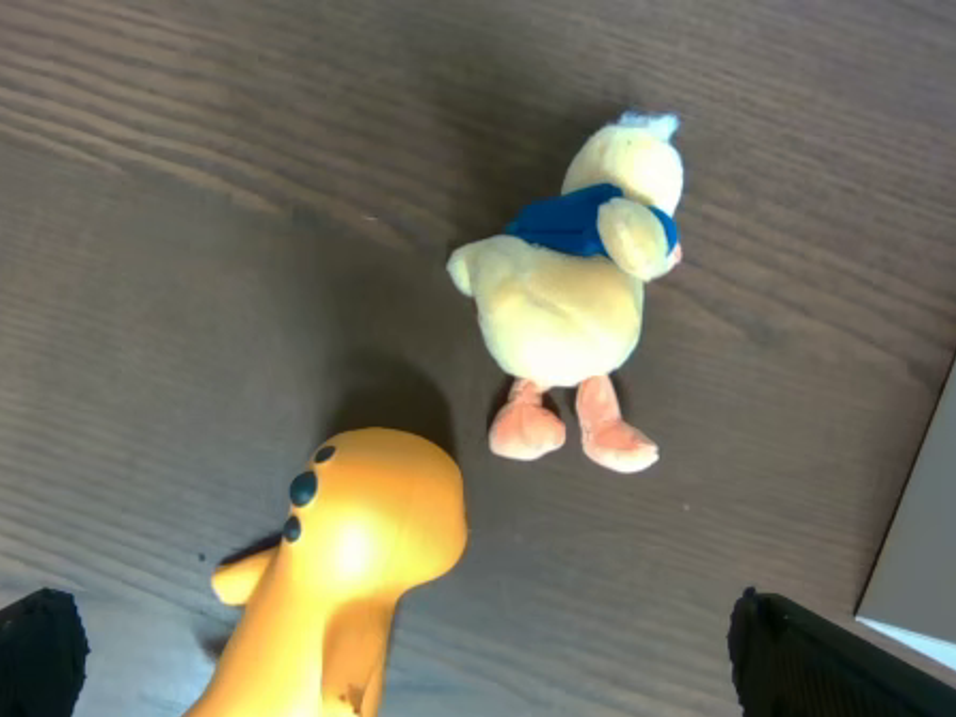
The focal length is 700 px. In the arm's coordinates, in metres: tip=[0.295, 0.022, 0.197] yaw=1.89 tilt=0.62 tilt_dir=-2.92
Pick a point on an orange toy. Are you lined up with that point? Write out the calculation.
Orange toy: at (374, 534)
Going straight down, the gripper lands at: (365, 549)
Gap right in the picture ≈ 0.004 m
Gap up in the picture ≈ 0.005 m
Picture right, in the arm's axes = (cos(yaw), sin(yaw)) = (cos(1.89), sin(1.89)) = (-0.314, 0.949)
Picture up, in the arm's axes = (-sin(yaw), cos(yaw)) = (-0.949, -0.314)
Move = gap right × picture right + gap up × picture up = 0.004 × (-0.314, 0.949) + 0.005 × (-0.949, -0.314) = (-0.006, 0.002) m
Goal = tip + move = (0.295, 0.022) + (-0.006, 0.002) = (0.289, 0.024) m
Length of the move = √((-0.006)² + 0.002²) = 0.006 m
Lined up (within 0.02 m)? 0.006 < 0.02, so yes
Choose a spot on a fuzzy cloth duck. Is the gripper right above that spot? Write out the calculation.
Fuzzy cloth duck: at (553, 278)
Going straight down, the gripper lands at: (365, 549)
Gap right in the picture ≈ 0.067 m
Gap up in the picture ≈ 0.098 m
Picture right, in the arm's axes = (cos(yaw), sin(yaw)) = (cos(1.89), sin(1.89)) = (-0.314, 0.949)
Picture up, in the arm's axes = (-sin(yaw), cos(yaw)) = (-0.949, -0.314)
Move = gap right × picture right + gap up × picture up = 0.067 × (-0.314, 0.949) + 0.098 × (-0.949, -0.314) = (-0.114, 0.033) m
Goal = tip + move = (0.295, 0.022) + (-0.114, 0.033) = (0.181, 0.055) m
Length of the move = √((-0.114)² + 0.033²) = 0.119 m
Lined up (within 0.02 m)? 0.119 ≥ 0.02, so no
